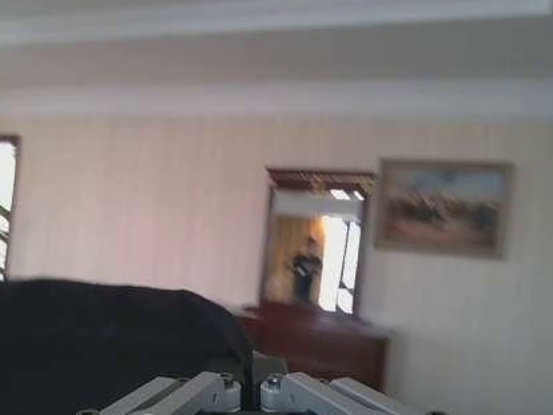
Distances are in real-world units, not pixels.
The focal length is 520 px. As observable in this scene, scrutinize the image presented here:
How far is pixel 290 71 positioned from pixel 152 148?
125.5 cm

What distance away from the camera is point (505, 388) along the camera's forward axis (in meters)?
3.259

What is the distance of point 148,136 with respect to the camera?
408.4 cm

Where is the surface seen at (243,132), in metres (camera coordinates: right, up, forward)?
(-0.248, 0.544, 3.885)

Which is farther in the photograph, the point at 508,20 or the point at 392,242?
the point at 392,242

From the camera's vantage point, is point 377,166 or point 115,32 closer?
point 115,32

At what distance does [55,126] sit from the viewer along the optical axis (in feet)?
14.197

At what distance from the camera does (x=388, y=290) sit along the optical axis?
350.7 cm

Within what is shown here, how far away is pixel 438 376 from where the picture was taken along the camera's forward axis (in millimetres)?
3363

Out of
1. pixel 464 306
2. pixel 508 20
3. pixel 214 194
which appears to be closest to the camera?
pixel 508 20

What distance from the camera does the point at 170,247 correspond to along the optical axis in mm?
3935

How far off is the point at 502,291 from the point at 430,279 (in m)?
0.419

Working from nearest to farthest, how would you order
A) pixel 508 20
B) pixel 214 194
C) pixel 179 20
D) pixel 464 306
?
pixel 508 20 < pixel 179 20 < pixel 464 306 < pixel 214 194

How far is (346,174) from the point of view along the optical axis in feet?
11.802

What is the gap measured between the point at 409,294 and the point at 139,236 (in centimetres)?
202.8

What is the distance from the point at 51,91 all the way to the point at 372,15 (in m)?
2.837

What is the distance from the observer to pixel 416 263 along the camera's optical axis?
348.5 cm

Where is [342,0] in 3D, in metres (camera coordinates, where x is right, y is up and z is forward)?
(0.323, 1.036, 2.756)

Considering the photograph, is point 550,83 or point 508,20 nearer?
point 508,20

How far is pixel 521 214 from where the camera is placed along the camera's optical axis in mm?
3365

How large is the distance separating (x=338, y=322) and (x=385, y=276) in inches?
18.40

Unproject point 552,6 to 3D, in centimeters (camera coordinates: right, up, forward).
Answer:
(120.2, 88.1, 250.6)

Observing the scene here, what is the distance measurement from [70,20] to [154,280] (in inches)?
73.03
